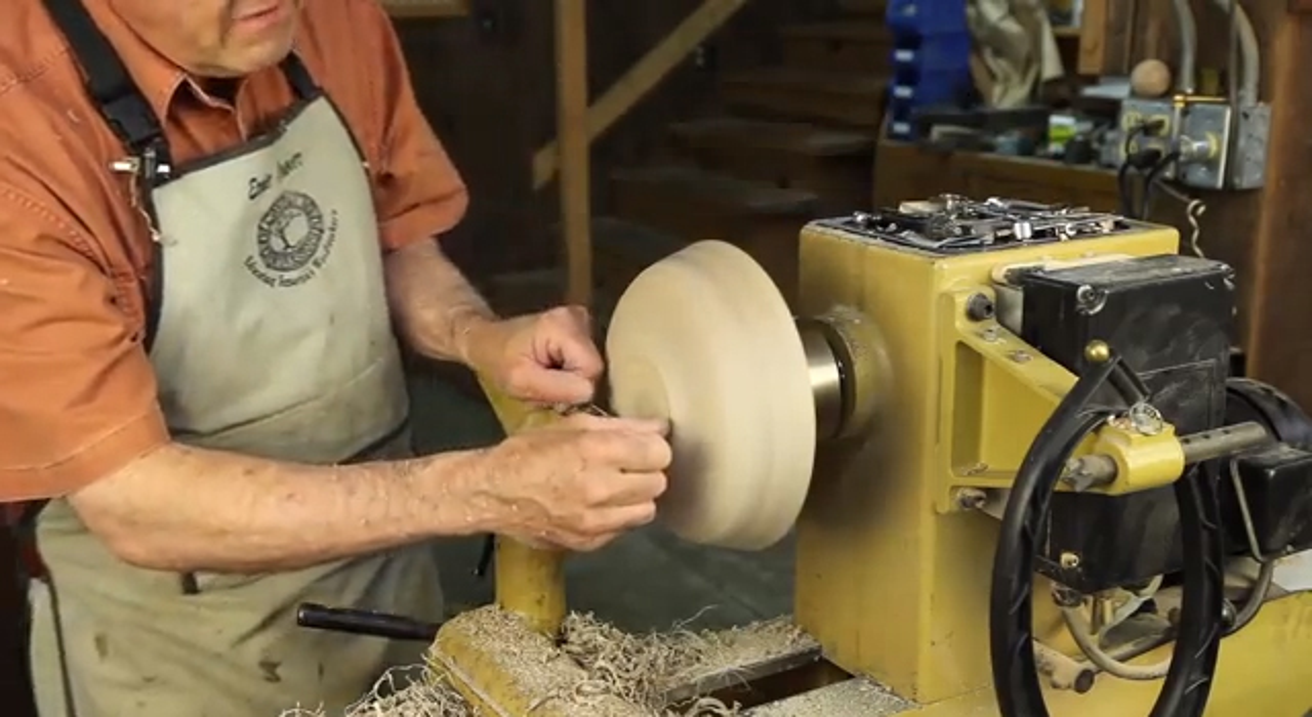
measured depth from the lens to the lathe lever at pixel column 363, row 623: 157 centimeters
